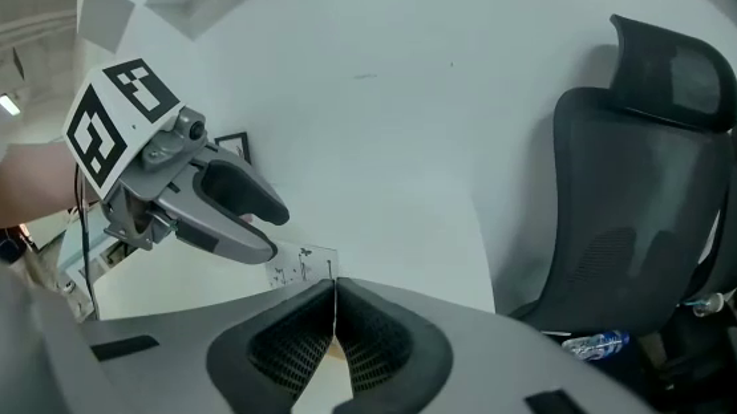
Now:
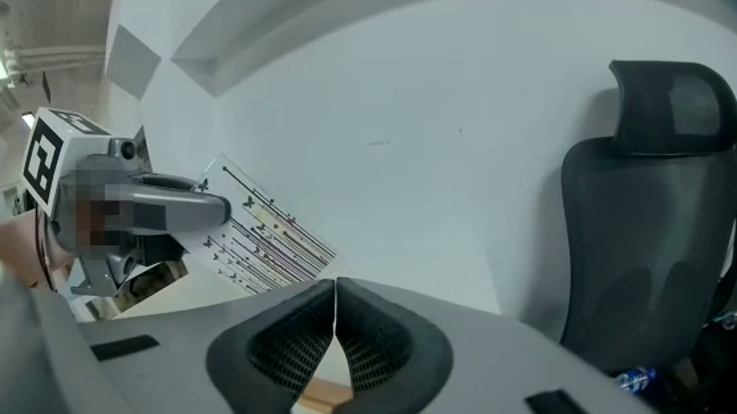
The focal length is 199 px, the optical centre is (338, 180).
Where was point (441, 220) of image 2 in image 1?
[429, 161]
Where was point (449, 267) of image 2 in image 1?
[435, 209]
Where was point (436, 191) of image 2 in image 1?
[425, 130]
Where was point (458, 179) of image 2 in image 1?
[449, 118]
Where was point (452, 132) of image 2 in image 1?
[444, 67]
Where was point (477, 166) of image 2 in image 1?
[469, 105]
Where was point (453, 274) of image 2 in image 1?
[439, 215]
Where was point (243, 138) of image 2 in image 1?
[223, 81]
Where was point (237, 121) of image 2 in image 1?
[216, 63]
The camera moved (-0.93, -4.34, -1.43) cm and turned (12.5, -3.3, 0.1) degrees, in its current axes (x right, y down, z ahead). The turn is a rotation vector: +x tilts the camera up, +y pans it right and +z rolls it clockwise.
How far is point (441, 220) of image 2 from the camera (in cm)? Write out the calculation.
In image 1: (429, 161)
Lens distortion: too large to triangulate
Depth by eye: about 41.7 cm
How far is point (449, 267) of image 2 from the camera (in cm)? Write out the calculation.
In image 1: (435, 209)
Lens distortion: too large to triangulate
Depth by eye: about 38.5 cm
